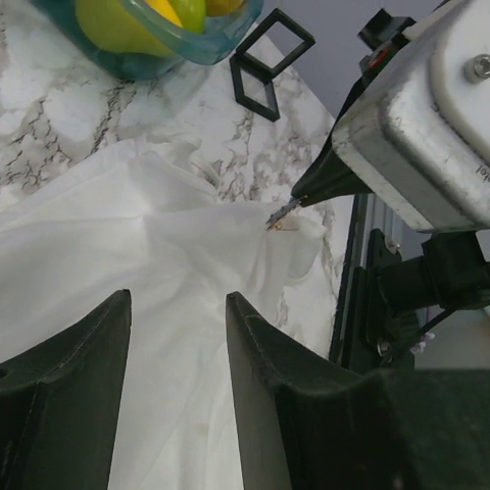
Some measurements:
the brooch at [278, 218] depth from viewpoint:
25.4 centimetres
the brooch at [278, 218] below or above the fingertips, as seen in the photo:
above
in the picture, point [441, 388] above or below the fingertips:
below
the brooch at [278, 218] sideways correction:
5.9 centimetres to the right
